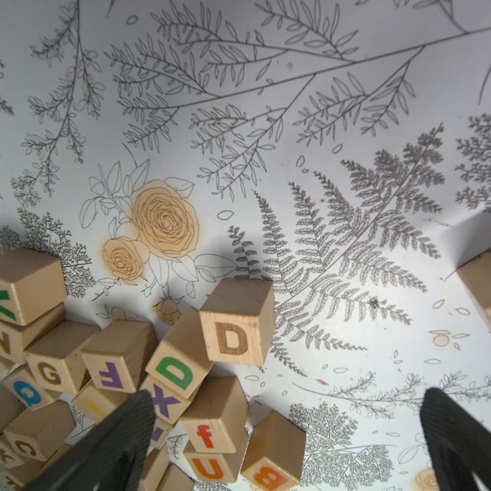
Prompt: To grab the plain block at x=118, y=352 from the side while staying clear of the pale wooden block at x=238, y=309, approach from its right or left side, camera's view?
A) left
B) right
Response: A) left

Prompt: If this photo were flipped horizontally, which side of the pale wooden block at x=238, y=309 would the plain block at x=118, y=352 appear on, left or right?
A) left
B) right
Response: B) right

